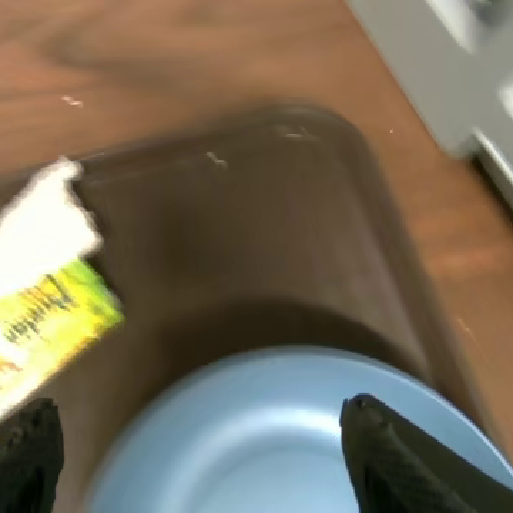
- the yellow-green snack wrapper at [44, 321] left/right of gripper: Left.
- the yellow-green snack wrapper approach depth from fingertips: 0.143 m.
